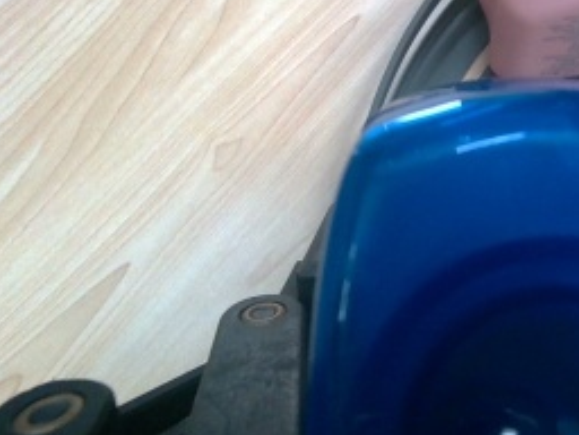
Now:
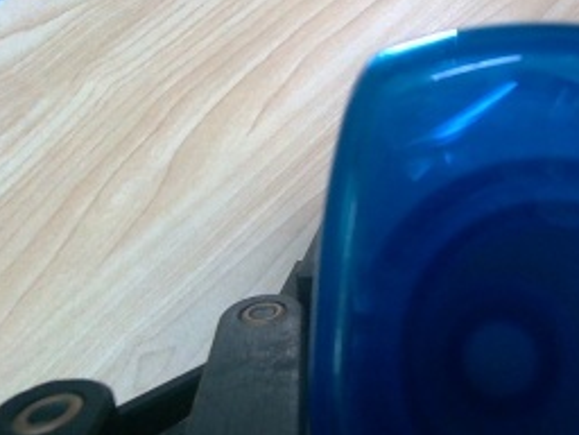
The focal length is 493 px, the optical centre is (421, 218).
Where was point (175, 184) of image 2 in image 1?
[230, 21]
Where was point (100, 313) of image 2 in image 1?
[182, 117]
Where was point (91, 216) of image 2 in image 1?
[165, 47]
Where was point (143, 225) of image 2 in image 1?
[208, 52]
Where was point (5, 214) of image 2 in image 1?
[97, 48]
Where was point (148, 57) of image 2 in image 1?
out of view
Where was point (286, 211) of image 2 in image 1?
[319, 38]
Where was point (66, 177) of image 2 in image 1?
[142, 19]
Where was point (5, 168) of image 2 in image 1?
[91, 14]
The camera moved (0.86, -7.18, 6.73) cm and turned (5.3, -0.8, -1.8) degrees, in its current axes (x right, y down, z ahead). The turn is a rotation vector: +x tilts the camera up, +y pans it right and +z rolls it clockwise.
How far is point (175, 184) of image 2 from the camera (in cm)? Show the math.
Same point in image 1: (230, 21)
Lens distortion: small
With the camera's turn undone = (230, 21) rotated by (-5.3, 0.8, 1.8) degrees = (249, 67)
Shift in y = 67 - 184 = -117 px
Pixels from centre = 67 - 218 = -151 px
Depth = (focal length * move down - pixels from centre * move ahead) / shift = (493 * (-7.18) - (-151) * 6.73) / (-117) = (-3539.74 - (-1016.23)) / (-117) = -2523.51 / (-117) = 21.6 cm
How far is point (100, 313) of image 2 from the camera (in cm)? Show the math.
Same point in image 1: (182, 117)
Lens distortion: small
With the camera's turn undone = (182, 117) rotated by (-5.3, 0.8, 1.8) degrees = (196, 157)
Shift in y = 157 - 313 = -156 px
Pixels from centre = 157 - 218 = -61 px
Depth = (focal length * move down - pixels from centre * move ahead) / shift = (493 * (-7.18) - (-61) * 6.73) / (-156) = (-3539.74 - (-410.53)) / (-156) = -3129.21 / (-156) = 20.1 cm
